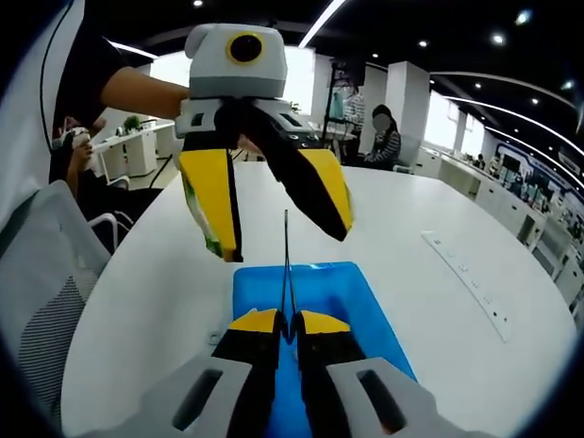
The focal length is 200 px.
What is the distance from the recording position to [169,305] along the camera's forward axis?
177 mm

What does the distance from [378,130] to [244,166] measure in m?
1.839

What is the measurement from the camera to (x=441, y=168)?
224.1 cm

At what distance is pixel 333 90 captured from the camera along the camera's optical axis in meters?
1.606

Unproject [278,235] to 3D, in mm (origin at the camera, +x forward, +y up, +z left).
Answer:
(317, -26, 21)

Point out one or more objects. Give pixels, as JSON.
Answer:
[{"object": "tweezers", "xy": [287, 265]}]

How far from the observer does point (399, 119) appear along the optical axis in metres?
3.252

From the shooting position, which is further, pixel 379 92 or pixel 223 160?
pixel 379 92

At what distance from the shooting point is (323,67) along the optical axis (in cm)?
341.8

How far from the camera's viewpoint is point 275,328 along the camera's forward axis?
0.088 m

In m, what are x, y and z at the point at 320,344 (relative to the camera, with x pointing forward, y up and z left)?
(0.073, -0.054, -0.012)

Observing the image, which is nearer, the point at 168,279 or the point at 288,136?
the point at 288,136

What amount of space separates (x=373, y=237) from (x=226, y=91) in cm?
31.4

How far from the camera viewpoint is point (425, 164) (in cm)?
261.4

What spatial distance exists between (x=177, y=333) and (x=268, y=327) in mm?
136

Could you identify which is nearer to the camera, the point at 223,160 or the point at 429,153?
the point at 223,160

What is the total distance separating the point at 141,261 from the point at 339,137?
2246 mm

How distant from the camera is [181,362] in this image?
12.5 centimetres
